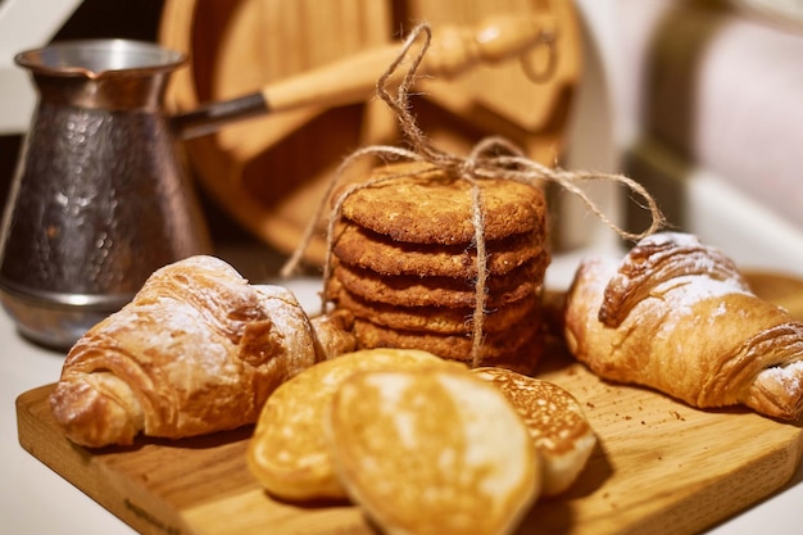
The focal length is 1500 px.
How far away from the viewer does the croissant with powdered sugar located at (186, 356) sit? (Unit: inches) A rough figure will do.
19 in
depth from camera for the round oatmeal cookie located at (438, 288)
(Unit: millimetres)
515 mm
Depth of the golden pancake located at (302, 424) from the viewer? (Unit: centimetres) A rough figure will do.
46 cm
